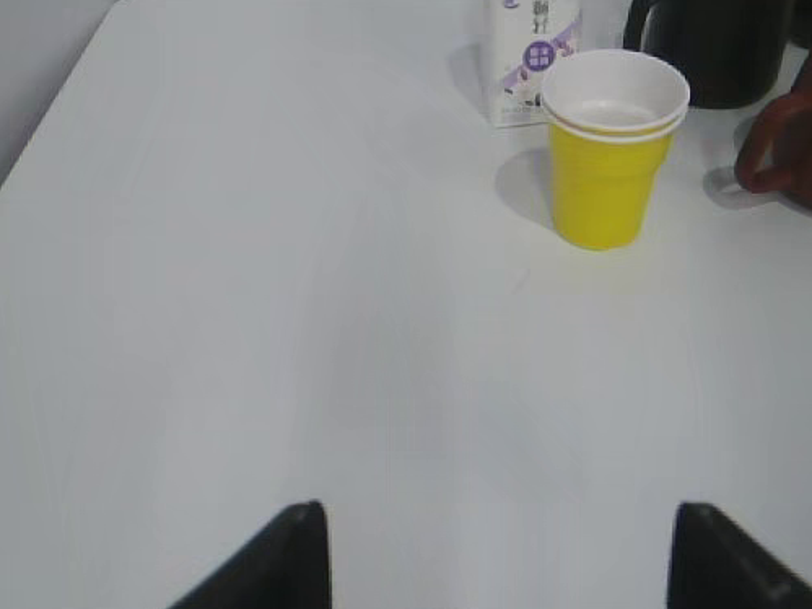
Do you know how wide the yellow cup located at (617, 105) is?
5.6 centimeters
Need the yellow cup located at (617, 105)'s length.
9.9 centimeters
